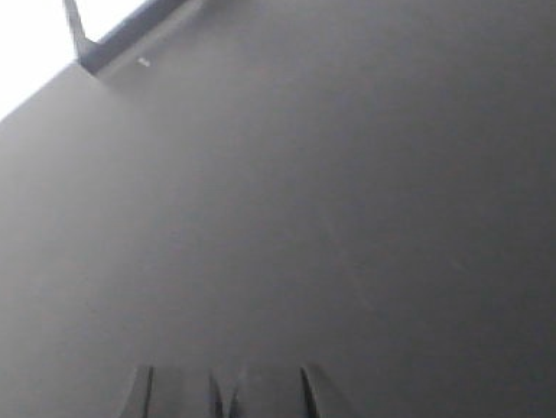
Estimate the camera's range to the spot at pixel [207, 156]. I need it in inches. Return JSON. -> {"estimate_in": 16.5}
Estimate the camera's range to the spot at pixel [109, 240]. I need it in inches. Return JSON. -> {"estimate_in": 17.3}
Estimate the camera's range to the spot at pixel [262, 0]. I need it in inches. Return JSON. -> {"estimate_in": 19.5}
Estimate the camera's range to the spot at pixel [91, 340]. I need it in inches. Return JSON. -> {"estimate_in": 15.2}
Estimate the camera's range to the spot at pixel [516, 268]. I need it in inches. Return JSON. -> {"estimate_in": 9.3}
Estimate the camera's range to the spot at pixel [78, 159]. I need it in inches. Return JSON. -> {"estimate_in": 22.0}
